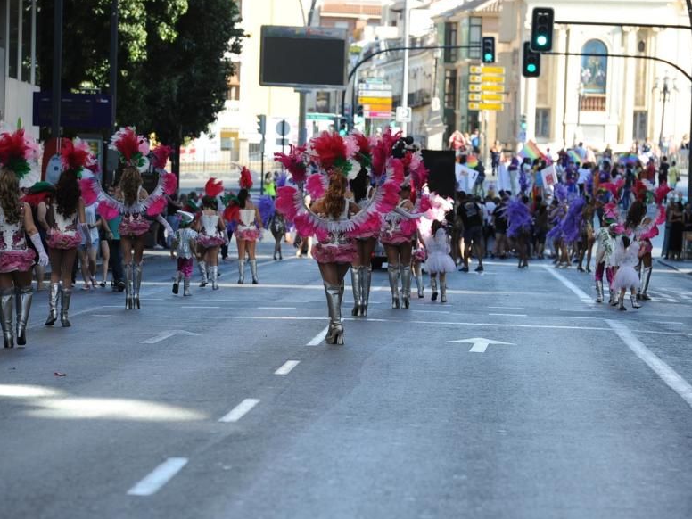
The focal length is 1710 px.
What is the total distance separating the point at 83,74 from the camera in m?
46.3

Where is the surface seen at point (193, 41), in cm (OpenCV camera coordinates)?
(-429, -612, 4815)

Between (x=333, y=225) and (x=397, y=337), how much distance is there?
170cm

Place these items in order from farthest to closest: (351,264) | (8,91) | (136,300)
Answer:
(8,91)
(136,300)
(351,264)

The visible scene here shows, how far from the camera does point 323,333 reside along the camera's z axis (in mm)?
19731

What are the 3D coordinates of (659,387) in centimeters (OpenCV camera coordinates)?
(275, 112, 1502)

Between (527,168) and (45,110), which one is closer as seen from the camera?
(45,110)

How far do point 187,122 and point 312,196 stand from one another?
3166cm

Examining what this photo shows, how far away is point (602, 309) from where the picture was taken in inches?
1041

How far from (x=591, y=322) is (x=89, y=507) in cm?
1556

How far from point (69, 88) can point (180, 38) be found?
3367mm

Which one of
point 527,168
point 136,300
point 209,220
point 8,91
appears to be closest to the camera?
point 136,300

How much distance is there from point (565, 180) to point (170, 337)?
49.0 metres

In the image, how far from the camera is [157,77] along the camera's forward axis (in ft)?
155

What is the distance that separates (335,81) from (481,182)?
24.5ft

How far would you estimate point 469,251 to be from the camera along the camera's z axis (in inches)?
1586

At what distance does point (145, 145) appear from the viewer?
23752mm

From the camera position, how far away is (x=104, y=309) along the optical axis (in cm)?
2338

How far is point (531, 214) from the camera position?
156 feet

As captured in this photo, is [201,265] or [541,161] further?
[541,161]

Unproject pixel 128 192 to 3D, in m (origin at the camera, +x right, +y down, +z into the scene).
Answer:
(-2.93, -0.91, 23.13)

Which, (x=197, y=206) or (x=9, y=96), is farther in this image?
(x=9, y=96)

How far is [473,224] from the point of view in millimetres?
39800
